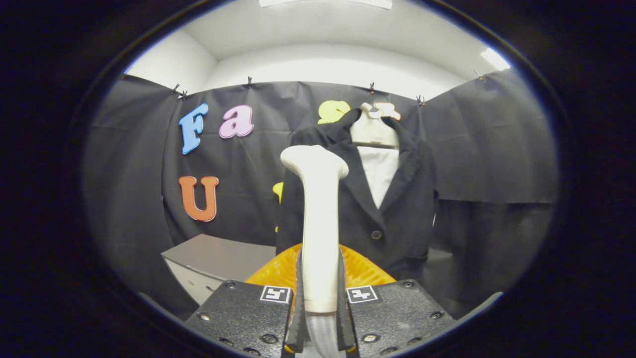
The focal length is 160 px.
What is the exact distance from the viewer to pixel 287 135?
0.79 meters

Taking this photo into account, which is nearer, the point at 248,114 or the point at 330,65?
the point at 248,114

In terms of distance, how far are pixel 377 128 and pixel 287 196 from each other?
11.73 inches

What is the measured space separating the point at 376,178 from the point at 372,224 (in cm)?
11.9

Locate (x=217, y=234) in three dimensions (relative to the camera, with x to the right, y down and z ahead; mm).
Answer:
(-594, 344, 713)

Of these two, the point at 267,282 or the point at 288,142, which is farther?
the point at 288,142

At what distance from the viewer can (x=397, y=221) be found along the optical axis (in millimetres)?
331

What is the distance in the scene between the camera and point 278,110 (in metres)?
0.79

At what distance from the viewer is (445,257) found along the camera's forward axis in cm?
65.4

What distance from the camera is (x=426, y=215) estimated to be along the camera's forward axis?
0.34 metres

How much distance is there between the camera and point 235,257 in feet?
1.45

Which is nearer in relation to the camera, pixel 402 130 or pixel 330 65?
pixel 402 130

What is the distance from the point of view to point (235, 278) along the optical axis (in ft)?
1.04

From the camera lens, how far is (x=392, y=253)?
311 millimetres

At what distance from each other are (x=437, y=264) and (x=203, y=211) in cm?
149.1

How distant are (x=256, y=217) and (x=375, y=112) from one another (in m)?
0.75

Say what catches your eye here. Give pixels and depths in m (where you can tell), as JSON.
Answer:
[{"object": "grey box", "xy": [218, 258], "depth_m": 0.400}, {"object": "white shirt", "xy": [378, 171], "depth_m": 0.356}, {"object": "dark jacket", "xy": [392, 209], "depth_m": 0.332}, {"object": "garment steamer", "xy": [318, 219]}, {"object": "ribbed grey hose", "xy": [320, 333]}, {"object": "pale hanger", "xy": [372, 131]}]

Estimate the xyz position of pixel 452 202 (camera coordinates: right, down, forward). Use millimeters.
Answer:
(783, 142, 710)
